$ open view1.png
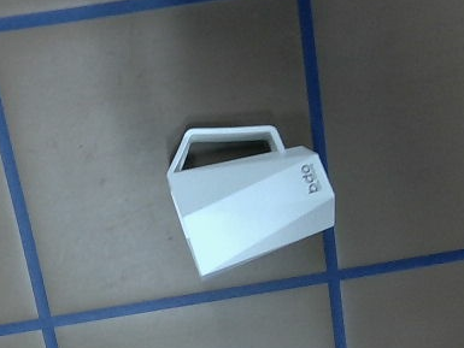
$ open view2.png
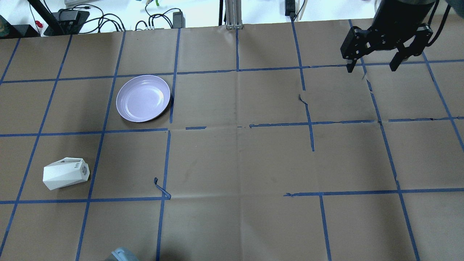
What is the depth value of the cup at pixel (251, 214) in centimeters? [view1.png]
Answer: I'd say 37.8 centimetres.
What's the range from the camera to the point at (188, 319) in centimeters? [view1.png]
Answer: Somewhere near 46.1 centimetres.
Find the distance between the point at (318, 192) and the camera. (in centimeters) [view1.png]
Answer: Close to 38.9 centimetres.
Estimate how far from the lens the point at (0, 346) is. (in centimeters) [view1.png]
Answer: It's roughly 44.5 centimetres from the lens.
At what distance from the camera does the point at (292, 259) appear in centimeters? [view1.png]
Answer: The point at (292, 259) sits about 46.2 centimetres away.
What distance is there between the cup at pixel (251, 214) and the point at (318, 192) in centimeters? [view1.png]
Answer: roughly 5.0 centimetres
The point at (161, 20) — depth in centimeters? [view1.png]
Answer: It's roughly 41.5 centimetres from the lens.
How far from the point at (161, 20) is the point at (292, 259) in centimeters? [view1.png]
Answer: That's roughly 21.5 centimetres.
